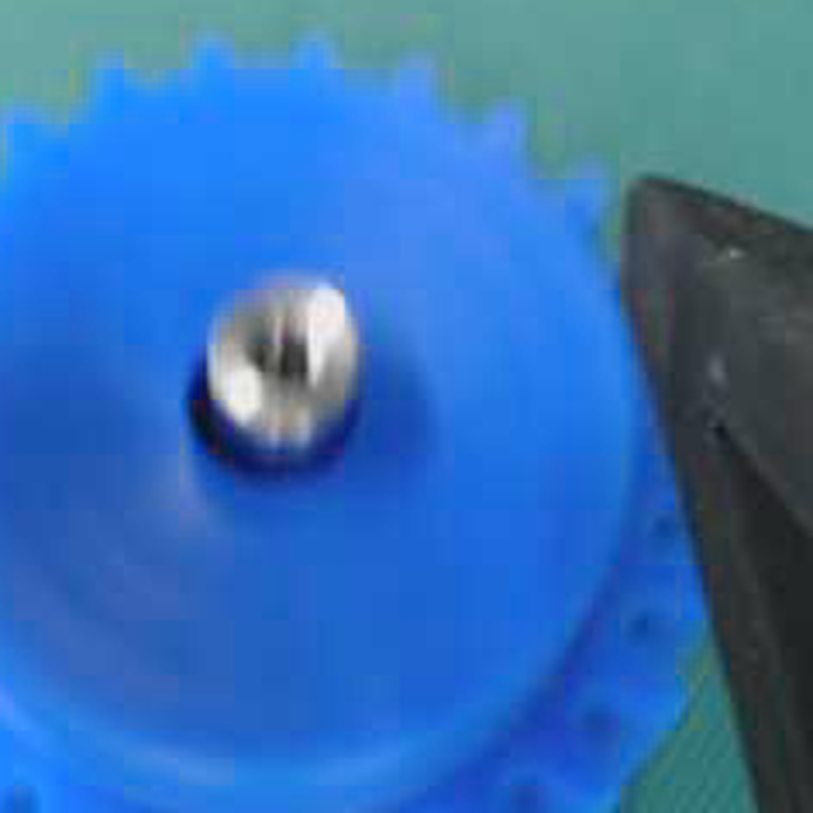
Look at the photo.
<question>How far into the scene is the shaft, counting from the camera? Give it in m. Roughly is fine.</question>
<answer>0.17</answer>
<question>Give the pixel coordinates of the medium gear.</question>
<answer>[256, 504]</answer>
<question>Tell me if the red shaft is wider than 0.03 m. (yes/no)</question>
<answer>no red shaft in view</answer>
